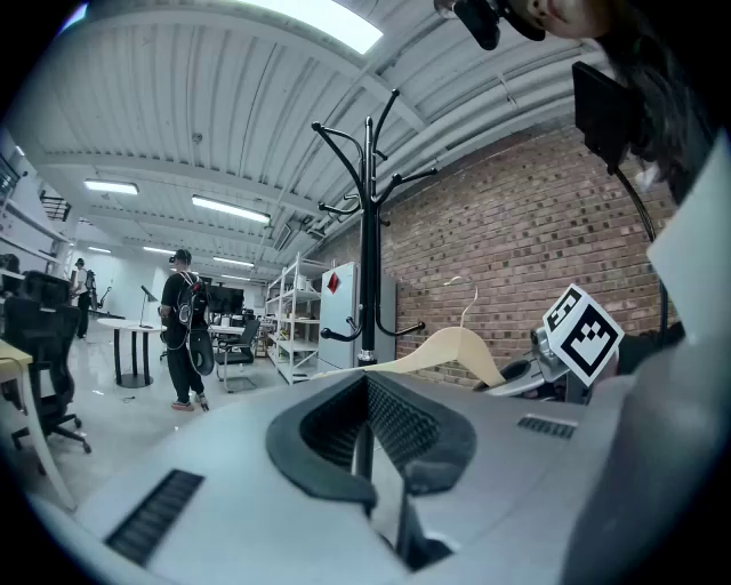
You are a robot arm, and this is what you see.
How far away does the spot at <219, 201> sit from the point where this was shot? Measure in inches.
Somewhere near 70.7in.
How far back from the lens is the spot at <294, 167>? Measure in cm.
Roughly 185.3cm.
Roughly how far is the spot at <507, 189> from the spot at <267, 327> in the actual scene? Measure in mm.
Around 5435mm, point to point.
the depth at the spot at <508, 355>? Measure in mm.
905mm from the camera.
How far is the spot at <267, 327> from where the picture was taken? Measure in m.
Close to 4.409m.
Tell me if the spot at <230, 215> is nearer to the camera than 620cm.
yes
